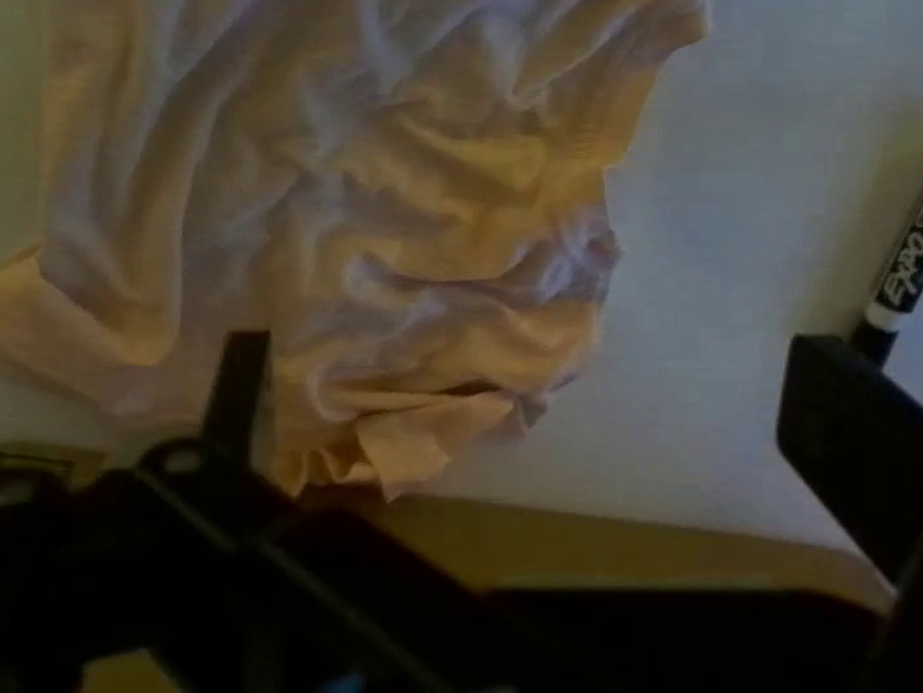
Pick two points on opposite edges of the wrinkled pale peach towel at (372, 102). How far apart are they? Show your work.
Real size ≈ 25.7 cm
Endpoints: (48, 57), (628, 138)
Apparent size = √((628 - 48)² + (138 - 57)²) = 586 px
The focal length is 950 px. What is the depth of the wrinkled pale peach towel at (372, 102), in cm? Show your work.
Distance = focal length × real size / apparent size = 950 × 25.7 / 586 = 41.7 cm
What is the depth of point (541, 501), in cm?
51.4
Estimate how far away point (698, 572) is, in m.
0.49
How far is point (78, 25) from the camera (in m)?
0.41
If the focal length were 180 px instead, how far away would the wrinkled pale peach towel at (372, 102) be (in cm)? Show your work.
Distance = focal length × real size / apparent size = 180 × 25.7 / 586 = 7.9 cm
